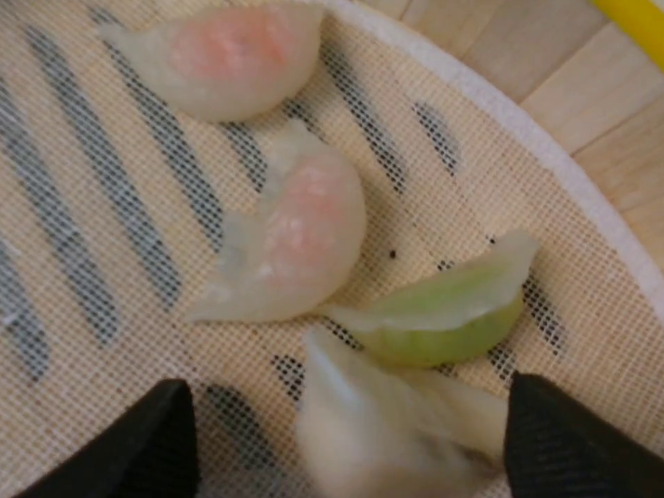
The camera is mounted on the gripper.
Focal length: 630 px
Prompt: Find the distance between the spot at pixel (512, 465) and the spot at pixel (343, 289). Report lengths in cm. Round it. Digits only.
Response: 5

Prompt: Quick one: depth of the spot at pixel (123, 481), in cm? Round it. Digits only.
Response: 8

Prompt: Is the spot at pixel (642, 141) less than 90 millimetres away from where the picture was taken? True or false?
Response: False

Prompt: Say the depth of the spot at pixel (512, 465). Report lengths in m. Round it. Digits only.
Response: 0.11

